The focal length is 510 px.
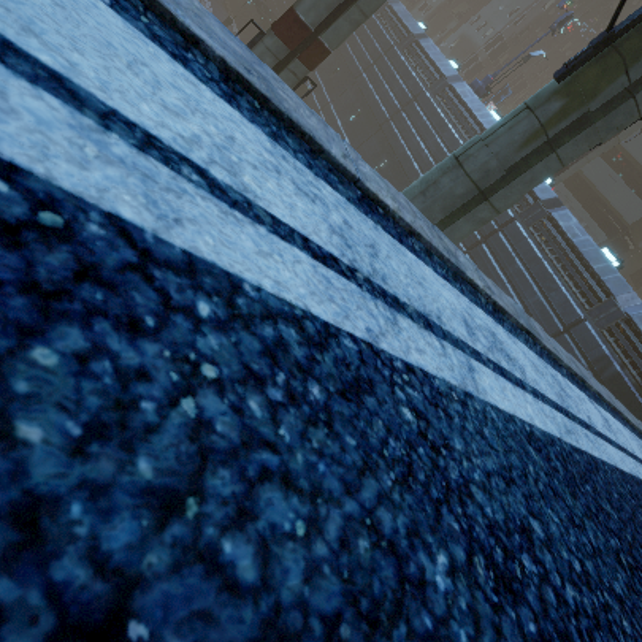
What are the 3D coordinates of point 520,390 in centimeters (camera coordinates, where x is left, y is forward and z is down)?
(-82, 206, 27)

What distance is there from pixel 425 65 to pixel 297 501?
3597 cm

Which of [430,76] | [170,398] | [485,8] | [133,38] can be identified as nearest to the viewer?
[170,398]

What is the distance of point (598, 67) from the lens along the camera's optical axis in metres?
8.94

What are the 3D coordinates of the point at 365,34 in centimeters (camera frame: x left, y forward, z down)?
(-338, 3569, -2163)

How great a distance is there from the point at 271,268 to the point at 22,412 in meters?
0.55

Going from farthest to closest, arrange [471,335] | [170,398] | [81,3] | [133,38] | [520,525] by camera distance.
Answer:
[471,335] → [520,525] → [133,38] → [81,3] → [170,398]

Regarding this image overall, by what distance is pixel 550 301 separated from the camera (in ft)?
68.6

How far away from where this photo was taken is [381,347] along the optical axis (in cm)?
116

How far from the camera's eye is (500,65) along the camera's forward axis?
51372mm

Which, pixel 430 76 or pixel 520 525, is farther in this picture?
pixel 430 76

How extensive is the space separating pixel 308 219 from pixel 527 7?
2240 inches

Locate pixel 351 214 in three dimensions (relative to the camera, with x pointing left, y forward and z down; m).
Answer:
(-0.10, 1.63, -0.35)

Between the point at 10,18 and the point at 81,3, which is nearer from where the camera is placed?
the point at 10,18

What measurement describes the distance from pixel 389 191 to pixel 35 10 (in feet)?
4.98

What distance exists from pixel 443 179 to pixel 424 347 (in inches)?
392

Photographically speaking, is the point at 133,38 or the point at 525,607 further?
the point at 133,38

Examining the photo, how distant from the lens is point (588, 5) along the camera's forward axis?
46.9 m

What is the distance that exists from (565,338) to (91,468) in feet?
72.6

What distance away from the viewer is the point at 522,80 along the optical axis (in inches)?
2034

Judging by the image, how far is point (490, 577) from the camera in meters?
0.97

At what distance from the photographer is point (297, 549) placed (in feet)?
2.08

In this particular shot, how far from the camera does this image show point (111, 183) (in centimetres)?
72
